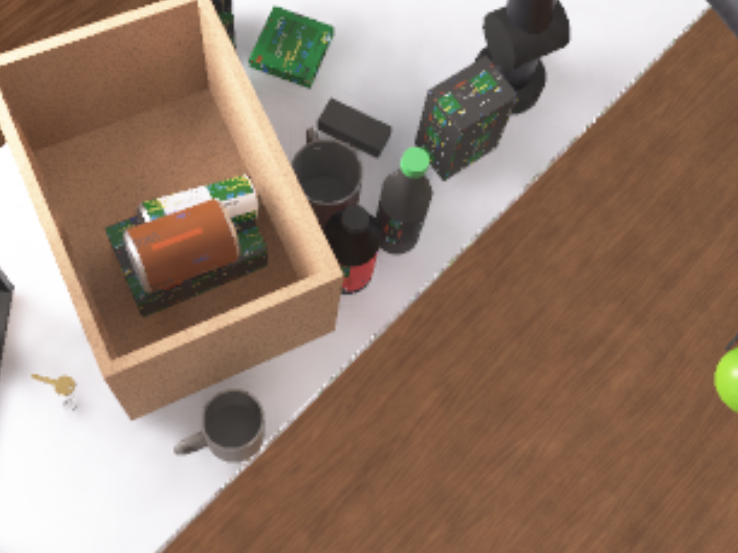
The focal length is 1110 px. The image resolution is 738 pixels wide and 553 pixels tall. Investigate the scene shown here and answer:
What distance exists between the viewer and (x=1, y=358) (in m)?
1.344

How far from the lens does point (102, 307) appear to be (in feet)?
4.499

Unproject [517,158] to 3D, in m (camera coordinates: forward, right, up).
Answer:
(1.476, 0.200, 0.160)

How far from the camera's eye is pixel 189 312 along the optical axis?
1377 millimetres

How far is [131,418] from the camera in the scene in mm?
1325

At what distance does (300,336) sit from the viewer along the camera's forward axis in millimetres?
1333

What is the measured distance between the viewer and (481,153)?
4.765 feet

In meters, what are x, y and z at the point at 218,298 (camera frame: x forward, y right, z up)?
(1.385, -0.183, -0.025)

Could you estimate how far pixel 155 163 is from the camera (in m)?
1.434

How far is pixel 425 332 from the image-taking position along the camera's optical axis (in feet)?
7.049
